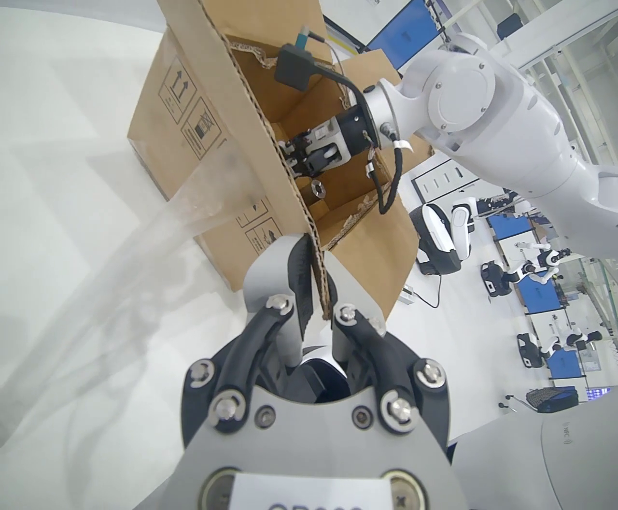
What's the range from the camera to the spot at pixel (x=250, y=332)?
A. 78 mm B. 127 mm
A. 78 mm

Determine whether the spot at pixel (x=423, y=179) is located at a distance greater than 5800 mm from the camera.
A. Yes B. No
B. No

does the spot at pixel (x=367, y=343) exceed 58 mm in distance from the camera
A. Yes B. No
A. Yes

Please estimate how far the spot at pixel (x=250, y=332) lies from the spot at pixel (x=533, y=328).
A. 7198 mm B. 11259 mm
A. 7198 mm

